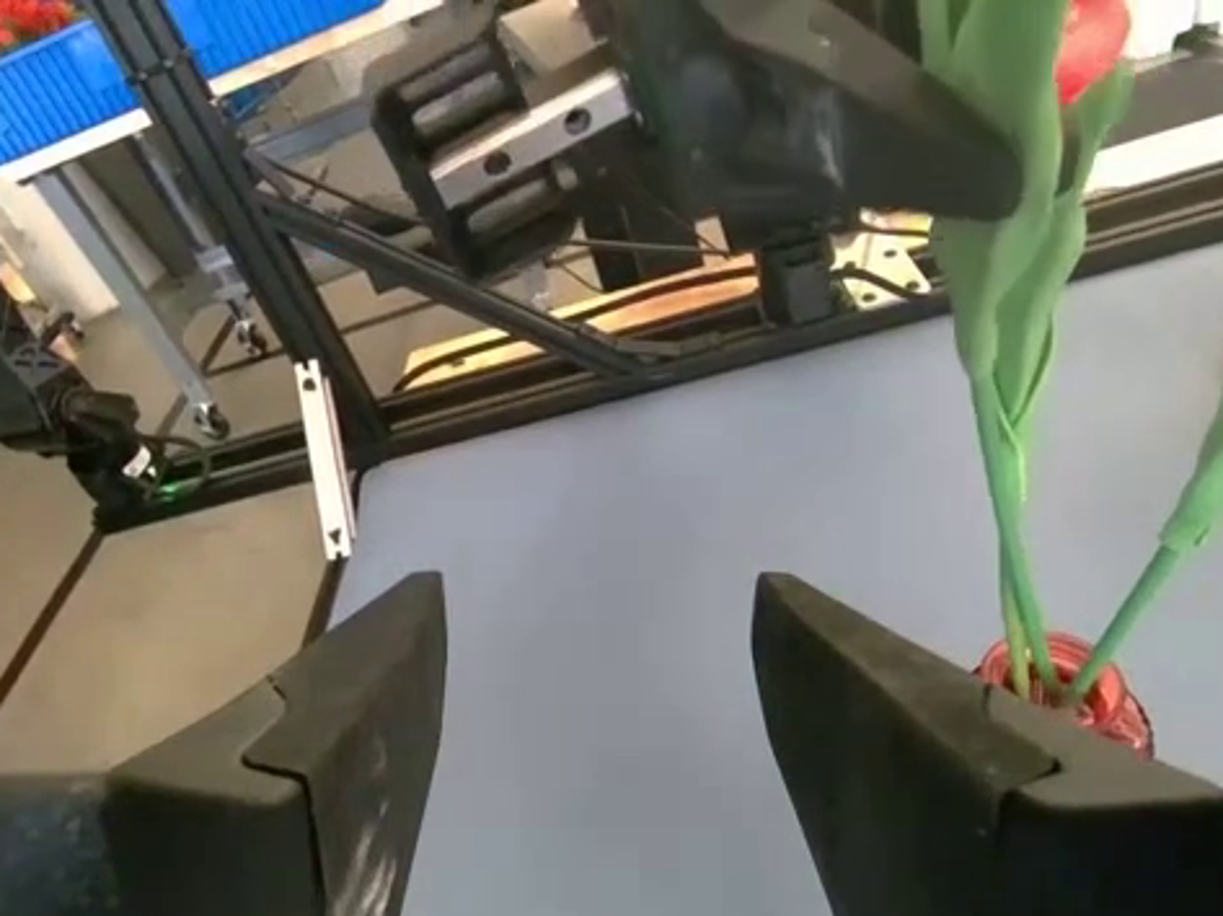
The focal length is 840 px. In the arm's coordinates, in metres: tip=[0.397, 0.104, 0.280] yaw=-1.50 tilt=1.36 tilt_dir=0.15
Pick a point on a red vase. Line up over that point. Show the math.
Red vase: at (1110, 712)
Spot straight below the gripper: below the image
Offset right in the image ≈ 0.100 m
Offset up in the image ≈ 0.072 m
Image right, in the arm's axes = (cos(yaw), sin(yaw)) = (cos(-1.50), sin(-1.50)) = (0.071, -0.997)
Image up, in the arm's axes = (-sin(yaw), cos(yaw)) = (0.997, 0.071)
Move = offset right × image right + offset up × image up = 0.100 × (0.071, -0.997) + 0.072 × (0.997, 0.071) = (0.079, -0.095) m
Target = tip + move = (0.397, 0.104) + (0.079, -0.095) = (0.476, 0.009) m
Length of the move = √(0.079² + (-0.095)²) = 0.124 m
Lined up to begin with (within 0.02 m)? 0.124 ≥ 0.02, so no
